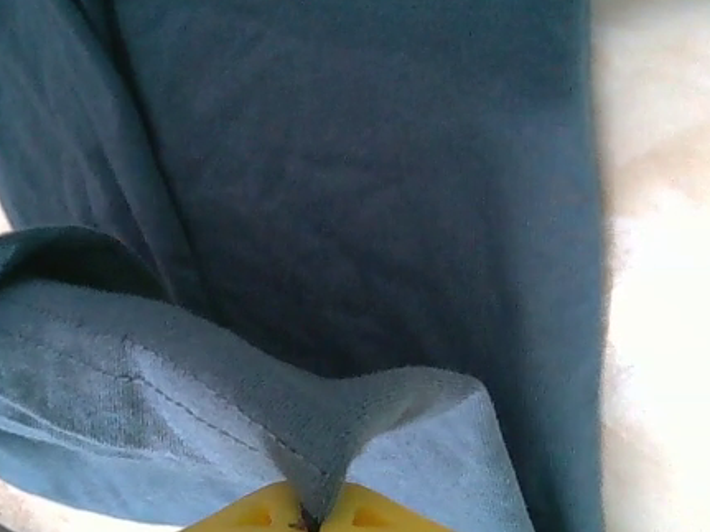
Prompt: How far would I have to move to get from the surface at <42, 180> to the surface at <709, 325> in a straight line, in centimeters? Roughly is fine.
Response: They're about 20 centimeters apart.

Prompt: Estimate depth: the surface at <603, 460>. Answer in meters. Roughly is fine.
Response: 0.16 meters or so.

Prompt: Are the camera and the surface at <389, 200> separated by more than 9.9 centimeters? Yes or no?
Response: Yes

